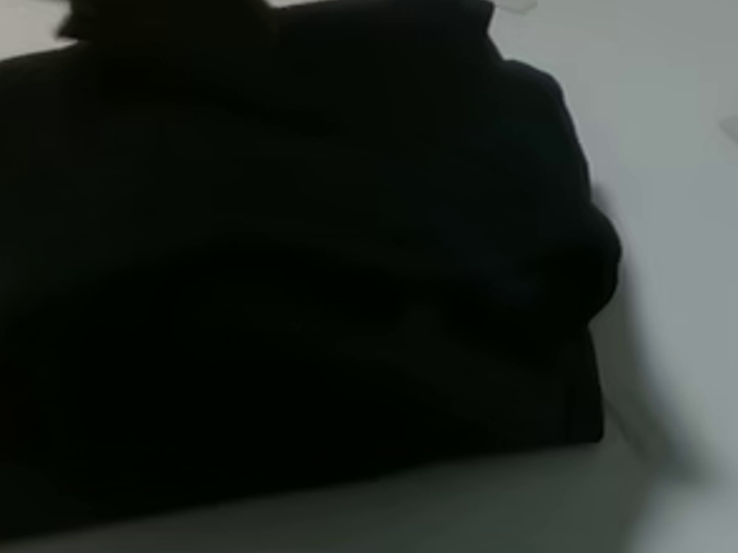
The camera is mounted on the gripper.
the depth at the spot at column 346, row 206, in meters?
0.436
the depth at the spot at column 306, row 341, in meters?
0.439
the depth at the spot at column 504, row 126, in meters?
0.464
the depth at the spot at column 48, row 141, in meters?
0.463
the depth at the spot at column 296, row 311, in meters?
0.438
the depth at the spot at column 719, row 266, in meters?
0.519
